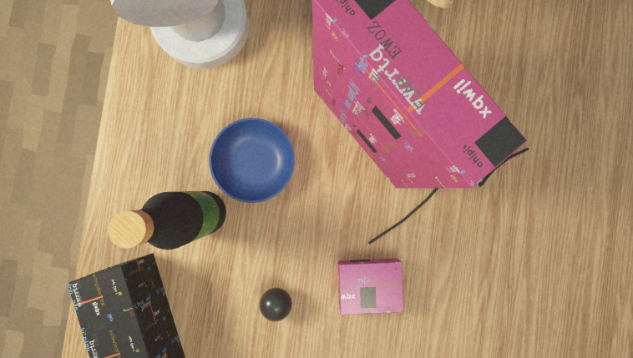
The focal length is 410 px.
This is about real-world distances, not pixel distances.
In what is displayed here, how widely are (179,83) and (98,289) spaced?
28.2 cm

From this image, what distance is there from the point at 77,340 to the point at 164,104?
0.34 metres

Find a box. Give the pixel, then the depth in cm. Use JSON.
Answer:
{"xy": [403, 88], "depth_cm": 29.2}

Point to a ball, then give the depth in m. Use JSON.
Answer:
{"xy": [275, 304], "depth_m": 0.525}

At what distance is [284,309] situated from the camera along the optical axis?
20.78 inches

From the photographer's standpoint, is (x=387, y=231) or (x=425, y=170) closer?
(x=425, y=170)

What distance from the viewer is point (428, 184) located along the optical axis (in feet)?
1.29

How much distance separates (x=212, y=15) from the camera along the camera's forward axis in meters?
0.50

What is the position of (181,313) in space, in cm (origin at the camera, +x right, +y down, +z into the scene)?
(-18.2, 18.2, 56.6)

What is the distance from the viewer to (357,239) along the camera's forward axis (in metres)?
0.57

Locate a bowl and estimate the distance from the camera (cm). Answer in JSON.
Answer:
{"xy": [251, 160], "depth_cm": 56.7}

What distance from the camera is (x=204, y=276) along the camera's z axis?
567 millimetres

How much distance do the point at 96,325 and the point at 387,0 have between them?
456mm

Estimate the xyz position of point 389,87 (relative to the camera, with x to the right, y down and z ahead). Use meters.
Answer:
(0.052, -0.066, 0.292)

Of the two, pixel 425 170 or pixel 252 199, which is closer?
pixel 425 170

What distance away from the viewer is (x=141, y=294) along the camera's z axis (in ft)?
1.64

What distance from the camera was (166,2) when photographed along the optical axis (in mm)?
394

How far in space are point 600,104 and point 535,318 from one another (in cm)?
31.6

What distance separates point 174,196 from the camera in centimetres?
42.3
